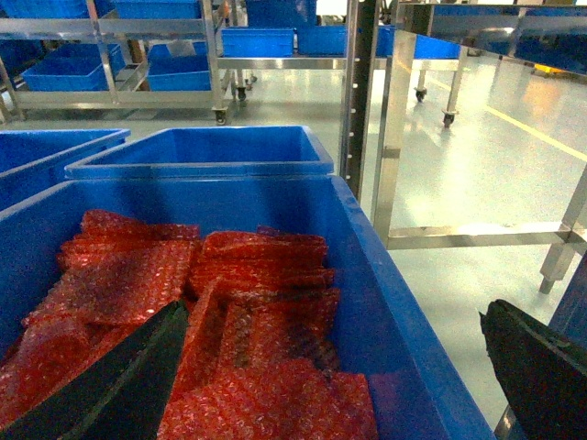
What distance separates the spot at (178, 294) from the camera? Answer in a sentence. -> The depth is 34.6 centimetres.
Please identify which of the spot at (56, 251) and the spot at (71, 348) is nearest the camera. Answer in a sentence. -> The spot at (71, 348) is the nearer one.
Check: the spot at (221, 175) nearer than 100 centimetres to camera? Reply YES or NO. -> YES
Say which is nearer to the lens: the spot at (394, 350) or the spot at (214, 296). Answer in a sentence. -> Pretty sure it's the spot at (394, 350).
